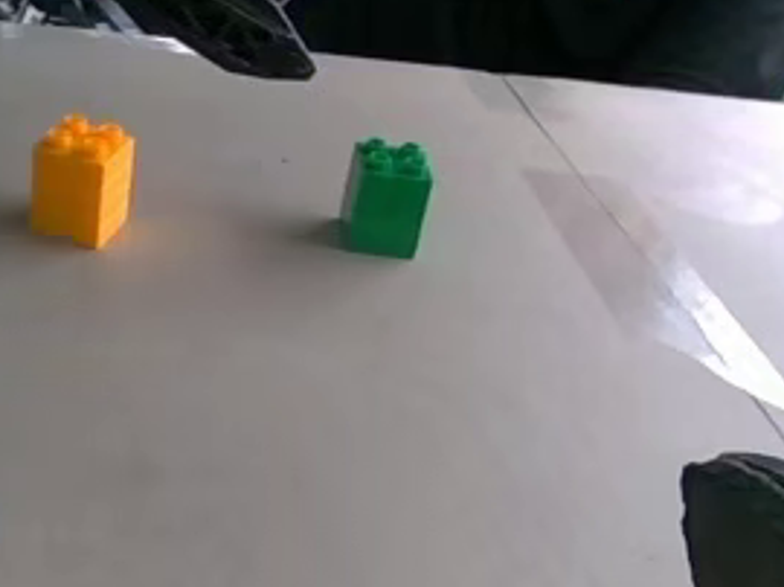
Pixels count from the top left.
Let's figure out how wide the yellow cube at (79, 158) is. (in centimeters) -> Around 4 centimeters across.
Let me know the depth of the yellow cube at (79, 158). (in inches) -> Approximately 16 inches.
